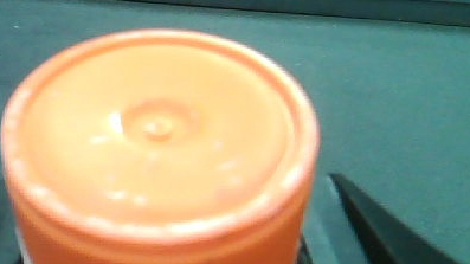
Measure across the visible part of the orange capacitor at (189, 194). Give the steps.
Real size ~ 4.4 cm
Edges: (8, 194), (310, 194)
Apparent size = 310 - 8 = 302 px
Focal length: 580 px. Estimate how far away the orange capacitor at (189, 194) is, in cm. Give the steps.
Depth = focal length * real size / apparent size = 580 * 4.4 / 302 = 8.5 cm
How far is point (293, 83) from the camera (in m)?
0.10
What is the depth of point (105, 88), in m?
0.10
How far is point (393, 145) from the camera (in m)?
0.64
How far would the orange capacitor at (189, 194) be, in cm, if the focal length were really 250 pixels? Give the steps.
Depth = focal length * real size / apparent size = 250 * 4.4 / 302 = 3.6 cm
